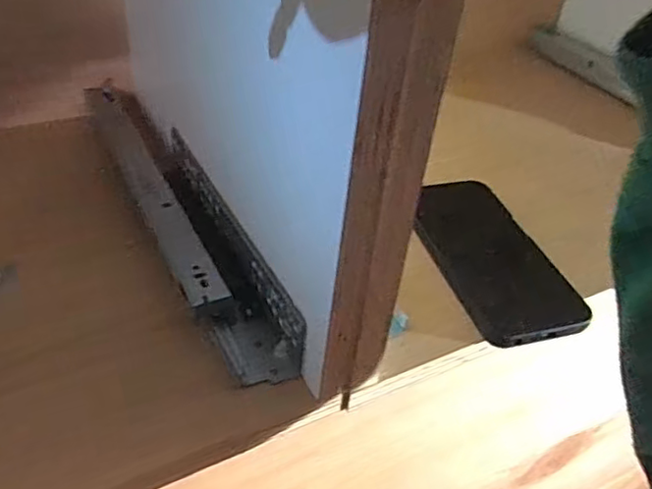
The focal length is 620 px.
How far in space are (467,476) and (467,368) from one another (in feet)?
0.613

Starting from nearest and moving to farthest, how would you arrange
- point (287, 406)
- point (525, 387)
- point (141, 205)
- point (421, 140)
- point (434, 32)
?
point (434, 32)
point (421, 140)
point (287, 406)
point (141, 205)
point (525, 387)

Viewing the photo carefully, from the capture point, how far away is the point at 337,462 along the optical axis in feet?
1.501

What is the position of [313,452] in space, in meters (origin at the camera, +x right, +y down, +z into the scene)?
(-0.009, 0.144, 0.430)

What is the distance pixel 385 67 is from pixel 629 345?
0.521 ft

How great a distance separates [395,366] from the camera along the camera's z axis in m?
0.379

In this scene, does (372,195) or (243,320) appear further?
(243,320)

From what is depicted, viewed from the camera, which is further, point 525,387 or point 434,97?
point 525,387

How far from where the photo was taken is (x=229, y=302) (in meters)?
0.384

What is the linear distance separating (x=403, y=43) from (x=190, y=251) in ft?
0.750

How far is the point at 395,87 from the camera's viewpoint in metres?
0.241

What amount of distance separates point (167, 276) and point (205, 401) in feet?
0.277

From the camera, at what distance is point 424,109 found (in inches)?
10.00

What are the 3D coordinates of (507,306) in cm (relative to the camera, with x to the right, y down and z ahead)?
(11.9, 4.1, 40.7)

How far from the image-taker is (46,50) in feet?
1.741

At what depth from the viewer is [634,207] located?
23.7cm

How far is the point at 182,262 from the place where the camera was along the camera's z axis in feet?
1.317

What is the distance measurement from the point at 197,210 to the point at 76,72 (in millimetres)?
196

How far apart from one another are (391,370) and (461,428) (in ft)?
0.656

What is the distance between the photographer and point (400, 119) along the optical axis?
25.3 cm

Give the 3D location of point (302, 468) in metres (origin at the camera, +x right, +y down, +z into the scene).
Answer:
(-0.016, 0.159, 0.440)

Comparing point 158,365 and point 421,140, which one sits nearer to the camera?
point 421,140

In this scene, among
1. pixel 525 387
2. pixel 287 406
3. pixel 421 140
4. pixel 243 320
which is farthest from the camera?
pixel 525 387
